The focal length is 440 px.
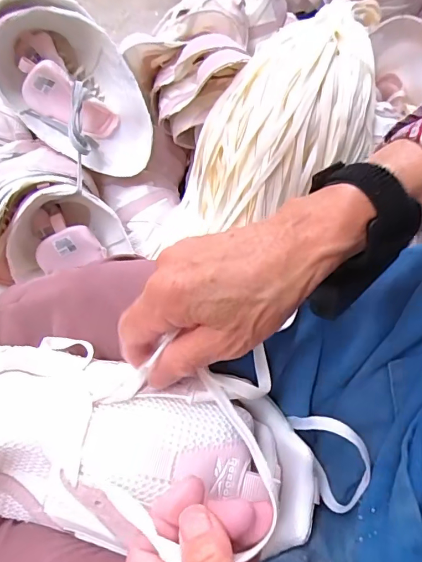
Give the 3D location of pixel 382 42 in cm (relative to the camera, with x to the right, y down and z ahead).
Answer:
(21.5, -29.9, 53.5)

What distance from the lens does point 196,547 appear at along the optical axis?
198 mm

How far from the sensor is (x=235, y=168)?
52.5 cm

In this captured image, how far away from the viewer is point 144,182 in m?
0.65

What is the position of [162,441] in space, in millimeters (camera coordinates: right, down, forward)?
(-28, 93, 259)

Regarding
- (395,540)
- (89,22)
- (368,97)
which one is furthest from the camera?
(89,22)

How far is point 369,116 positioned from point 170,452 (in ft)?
1.38

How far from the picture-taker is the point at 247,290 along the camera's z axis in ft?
0.72

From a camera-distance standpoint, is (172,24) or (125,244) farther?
(172,24)

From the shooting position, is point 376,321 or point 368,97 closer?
point 376,321

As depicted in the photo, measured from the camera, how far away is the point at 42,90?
58.1 centimetres

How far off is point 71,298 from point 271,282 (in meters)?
0.18

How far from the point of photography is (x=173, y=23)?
0.71m

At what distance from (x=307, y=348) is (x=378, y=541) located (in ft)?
0.39

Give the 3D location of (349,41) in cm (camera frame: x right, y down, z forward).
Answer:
(16.2, -28.1, 50.1)

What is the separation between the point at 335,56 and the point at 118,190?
34.1 centimetres

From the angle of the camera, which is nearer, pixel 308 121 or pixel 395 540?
pixel 395 540

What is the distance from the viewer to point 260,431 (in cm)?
31.1

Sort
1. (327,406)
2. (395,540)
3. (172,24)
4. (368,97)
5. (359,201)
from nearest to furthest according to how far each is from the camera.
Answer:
(359,201) → (395,540) → (327,406) → (368,97) → (172,24)

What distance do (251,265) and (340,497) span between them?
0.20 meters

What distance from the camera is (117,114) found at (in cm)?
60.7

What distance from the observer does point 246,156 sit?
521 millimetres

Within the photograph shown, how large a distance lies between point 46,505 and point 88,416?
0.192ft
